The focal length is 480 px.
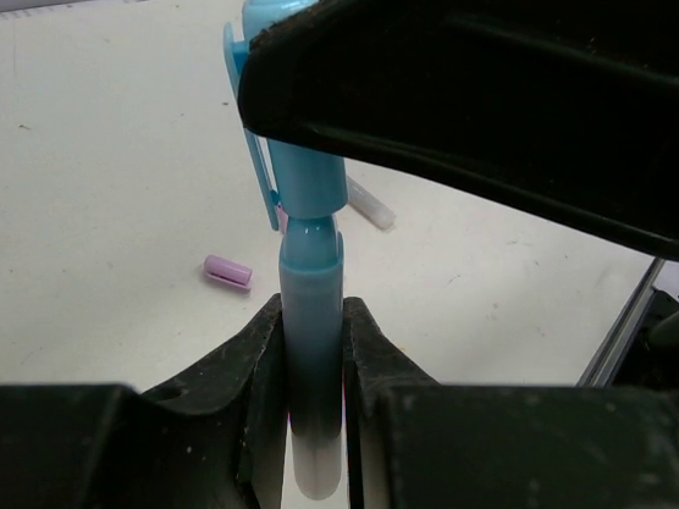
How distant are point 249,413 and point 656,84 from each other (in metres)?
0.09

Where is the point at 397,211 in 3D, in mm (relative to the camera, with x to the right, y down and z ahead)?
(65, -48, 536)

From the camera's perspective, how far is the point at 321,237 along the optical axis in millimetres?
99

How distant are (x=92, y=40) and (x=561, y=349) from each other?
2.043 ft

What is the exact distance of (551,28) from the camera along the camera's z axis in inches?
2.77

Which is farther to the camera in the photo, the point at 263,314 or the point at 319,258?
the point at 263,314

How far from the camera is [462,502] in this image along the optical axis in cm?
3.0

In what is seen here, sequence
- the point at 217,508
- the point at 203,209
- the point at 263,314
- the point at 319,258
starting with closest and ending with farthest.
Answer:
the point at 217,508 → the point at 319,258 → the point at 263,314 → the point at 203,209

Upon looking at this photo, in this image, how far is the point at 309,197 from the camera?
0.303 ft

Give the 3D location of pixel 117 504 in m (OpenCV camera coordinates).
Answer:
(-0.020, 0.023, 0.043)

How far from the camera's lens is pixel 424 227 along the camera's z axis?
0.53 metres

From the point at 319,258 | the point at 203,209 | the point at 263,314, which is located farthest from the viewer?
the point at 203,209

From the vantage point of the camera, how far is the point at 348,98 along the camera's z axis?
0.08 metres

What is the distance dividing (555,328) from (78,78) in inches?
22.59

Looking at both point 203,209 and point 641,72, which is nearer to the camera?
point 641,72

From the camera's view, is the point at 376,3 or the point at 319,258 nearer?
the point at 376,3

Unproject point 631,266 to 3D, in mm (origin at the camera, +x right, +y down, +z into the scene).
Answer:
(375, 16, 611)

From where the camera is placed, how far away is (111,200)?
430 millimetres

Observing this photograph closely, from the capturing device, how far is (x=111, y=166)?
45.2 centimetres

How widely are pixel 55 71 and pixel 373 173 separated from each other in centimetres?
36.1

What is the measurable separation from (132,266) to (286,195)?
346mm

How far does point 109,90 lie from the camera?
0.51 m
